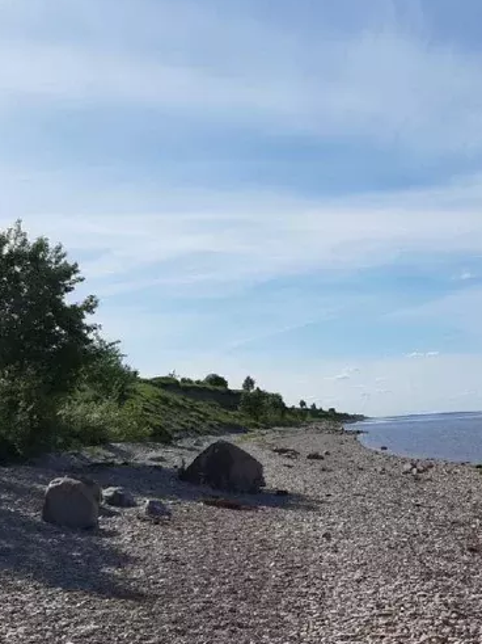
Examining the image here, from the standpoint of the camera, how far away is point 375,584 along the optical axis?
17.6m

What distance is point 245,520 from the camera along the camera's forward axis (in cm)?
2697

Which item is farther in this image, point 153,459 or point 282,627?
point 153,459

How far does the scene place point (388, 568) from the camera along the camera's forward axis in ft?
63.2

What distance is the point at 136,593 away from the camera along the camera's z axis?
16.0 m

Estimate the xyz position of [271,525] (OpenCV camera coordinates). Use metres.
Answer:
(0.99, 6.53, 26.13)

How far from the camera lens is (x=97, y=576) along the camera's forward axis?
1718 cm

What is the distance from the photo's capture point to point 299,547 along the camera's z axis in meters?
22.2

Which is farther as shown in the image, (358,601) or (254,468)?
(254,468)

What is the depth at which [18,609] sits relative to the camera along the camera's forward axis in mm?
14063

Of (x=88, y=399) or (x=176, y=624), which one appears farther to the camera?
(x=88, y=399)

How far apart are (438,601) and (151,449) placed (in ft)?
140

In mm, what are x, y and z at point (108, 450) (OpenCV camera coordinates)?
(-8340, 8056, 50926)

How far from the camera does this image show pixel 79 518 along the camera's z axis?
2261 centimetres

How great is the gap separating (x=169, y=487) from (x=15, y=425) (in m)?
9.98

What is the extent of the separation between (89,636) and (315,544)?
10.9 m

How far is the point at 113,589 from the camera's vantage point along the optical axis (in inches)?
633

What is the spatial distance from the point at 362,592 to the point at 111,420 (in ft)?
139

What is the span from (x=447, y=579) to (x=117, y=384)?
5670cm

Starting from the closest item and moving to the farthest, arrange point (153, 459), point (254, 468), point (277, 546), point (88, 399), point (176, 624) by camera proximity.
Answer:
point (176, 624) < point (277, 546) < point (254, 468) < point (153, 459) < point (88, 399)

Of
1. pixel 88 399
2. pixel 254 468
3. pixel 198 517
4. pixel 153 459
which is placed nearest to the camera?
pixel 198 517

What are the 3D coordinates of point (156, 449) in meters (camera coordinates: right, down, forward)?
(-6.03, 9.08, 58.09)

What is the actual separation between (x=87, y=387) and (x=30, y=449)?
64.9ft
